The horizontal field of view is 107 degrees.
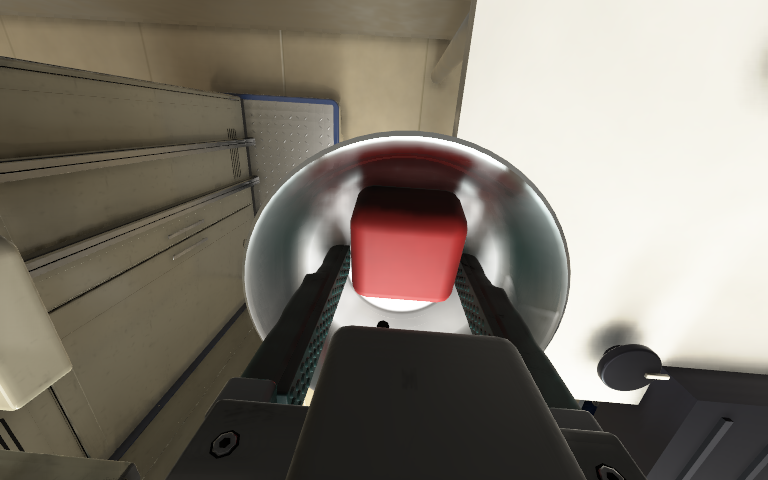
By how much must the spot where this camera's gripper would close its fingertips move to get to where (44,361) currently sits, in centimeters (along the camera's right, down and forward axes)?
(-32.0, 9.8, 9.3)

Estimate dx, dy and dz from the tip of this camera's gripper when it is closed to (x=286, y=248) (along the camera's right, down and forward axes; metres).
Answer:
(-0.062, -0.008, -0.018)

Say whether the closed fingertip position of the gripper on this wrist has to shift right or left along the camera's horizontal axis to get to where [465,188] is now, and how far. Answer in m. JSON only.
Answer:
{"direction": "right", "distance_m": 0.030}

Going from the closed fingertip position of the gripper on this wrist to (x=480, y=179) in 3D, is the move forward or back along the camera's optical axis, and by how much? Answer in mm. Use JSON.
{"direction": "back", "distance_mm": 39}

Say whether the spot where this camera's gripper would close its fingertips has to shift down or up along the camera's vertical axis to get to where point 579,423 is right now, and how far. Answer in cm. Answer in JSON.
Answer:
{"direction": "down", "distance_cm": 3.1}

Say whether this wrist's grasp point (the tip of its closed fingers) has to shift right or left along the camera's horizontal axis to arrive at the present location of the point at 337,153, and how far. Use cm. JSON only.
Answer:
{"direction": "left", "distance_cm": 2.8}

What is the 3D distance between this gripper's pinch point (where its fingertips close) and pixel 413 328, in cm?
4.5

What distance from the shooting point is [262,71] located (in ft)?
3.70

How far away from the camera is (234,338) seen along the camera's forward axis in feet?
3.09

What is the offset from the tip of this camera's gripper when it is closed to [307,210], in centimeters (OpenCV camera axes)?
(-4.9, -2.8, -2.3)

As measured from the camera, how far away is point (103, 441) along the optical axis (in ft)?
1.92

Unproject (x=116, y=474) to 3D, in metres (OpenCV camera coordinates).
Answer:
(-0.304, 0.266, 0.325)

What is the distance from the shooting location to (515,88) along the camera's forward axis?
0.36 m

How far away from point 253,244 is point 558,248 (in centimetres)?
13.1

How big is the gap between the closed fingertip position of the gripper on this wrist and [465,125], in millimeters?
288

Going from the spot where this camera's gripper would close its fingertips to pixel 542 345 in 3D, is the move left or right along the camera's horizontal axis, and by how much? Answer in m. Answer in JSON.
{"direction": "right", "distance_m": 0.066}

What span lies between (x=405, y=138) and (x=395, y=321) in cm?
11.6

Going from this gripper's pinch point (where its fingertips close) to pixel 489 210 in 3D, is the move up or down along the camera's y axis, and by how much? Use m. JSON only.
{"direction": "up", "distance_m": 0.028}

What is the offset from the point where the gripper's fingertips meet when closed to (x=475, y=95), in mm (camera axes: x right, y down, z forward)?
(107, -199, 200)

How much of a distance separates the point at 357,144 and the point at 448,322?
0.395 feet
